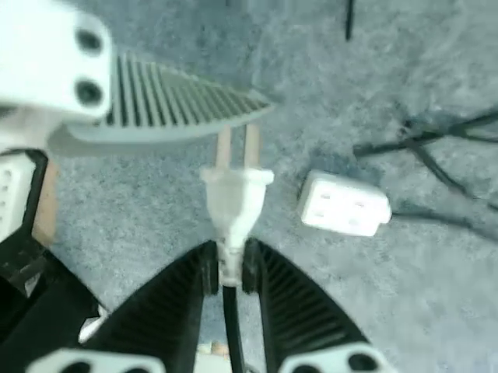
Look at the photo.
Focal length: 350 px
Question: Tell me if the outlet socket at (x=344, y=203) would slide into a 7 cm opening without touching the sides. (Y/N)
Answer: Y

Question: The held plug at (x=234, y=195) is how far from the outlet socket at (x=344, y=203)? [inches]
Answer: approximately 3.9 in

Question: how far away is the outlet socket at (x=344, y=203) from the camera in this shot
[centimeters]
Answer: approximately 20.7 cm

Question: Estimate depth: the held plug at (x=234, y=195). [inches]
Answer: approximately 5.1 in

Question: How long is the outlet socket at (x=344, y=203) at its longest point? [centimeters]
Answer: approximately 5.6 cm

